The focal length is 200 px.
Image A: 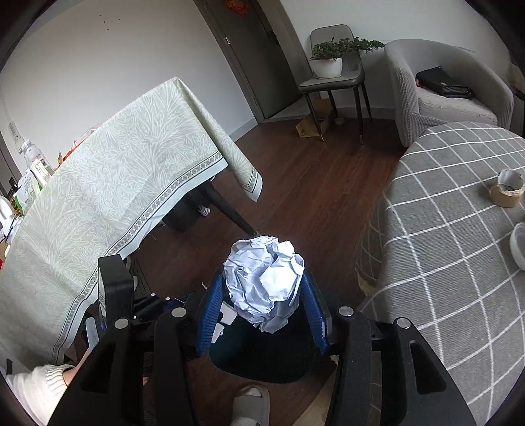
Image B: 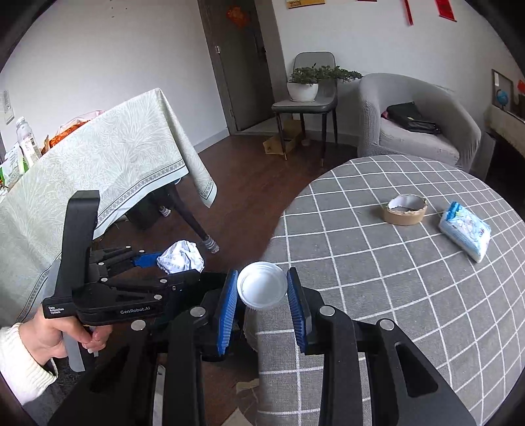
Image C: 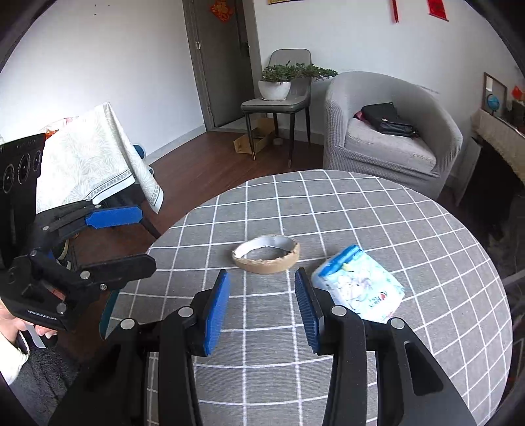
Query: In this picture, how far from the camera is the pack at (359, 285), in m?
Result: 0.144 meters
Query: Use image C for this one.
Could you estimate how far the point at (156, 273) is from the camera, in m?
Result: 0.194 meters
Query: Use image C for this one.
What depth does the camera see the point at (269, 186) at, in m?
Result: 0.277 meters
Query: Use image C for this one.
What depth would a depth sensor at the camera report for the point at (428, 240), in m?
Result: 0.182 meters
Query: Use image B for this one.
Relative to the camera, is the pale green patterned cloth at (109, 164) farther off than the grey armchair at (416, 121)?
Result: No
